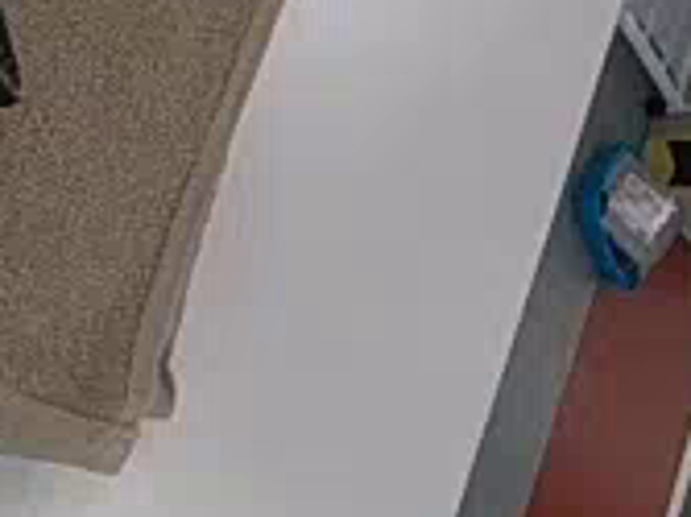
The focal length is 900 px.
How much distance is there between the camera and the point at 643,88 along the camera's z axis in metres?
2.23

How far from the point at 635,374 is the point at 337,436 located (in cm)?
222.8

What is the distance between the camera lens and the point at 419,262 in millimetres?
363

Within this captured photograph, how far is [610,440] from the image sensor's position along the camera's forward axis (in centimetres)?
232.9

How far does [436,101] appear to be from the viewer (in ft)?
1.19

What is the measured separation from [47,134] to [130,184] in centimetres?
2.7

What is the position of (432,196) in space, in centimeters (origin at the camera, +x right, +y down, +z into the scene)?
(3.5, -2.4, 36.6)

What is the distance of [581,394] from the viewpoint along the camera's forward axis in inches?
85.99

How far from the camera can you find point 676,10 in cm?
213.6

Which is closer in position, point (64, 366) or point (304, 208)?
point (64, 366)

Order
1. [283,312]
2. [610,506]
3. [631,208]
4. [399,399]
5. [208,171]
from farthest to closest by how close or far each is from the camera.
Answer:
1. [610,506]
2. [631,208]
3. [399,399]
4. [283,312]
5. [208,171]

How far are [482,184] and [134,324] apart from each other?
7.31 inches

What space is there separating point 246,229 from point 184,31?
0.217 ft

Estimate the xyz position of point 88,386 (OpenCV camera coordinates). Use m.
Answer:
(-0.070, 0.035, 0.247)

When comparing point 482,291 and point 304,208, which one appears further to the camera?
point 482,291

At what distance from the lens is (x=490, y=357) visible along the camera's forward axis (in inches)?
15.97

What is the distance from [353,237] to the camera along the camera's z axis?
335 mm

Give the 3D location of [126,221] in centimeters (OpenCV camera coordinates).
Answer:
(-6.0, -1.0, 25.4)

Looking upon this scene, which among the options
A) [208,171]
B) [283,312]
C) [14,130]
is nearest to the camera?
[14,130]

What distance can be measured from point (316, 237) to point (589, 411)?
2.04 m

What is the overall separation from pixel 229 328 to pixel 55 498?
76mm

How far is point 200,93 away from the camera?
0.885 ft
